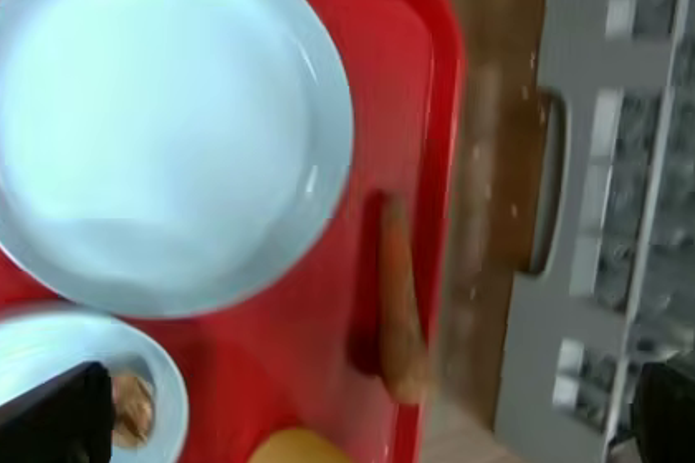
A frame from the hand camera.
| tool tip to the plate at (153, 113) | 21.7 centimeters. |
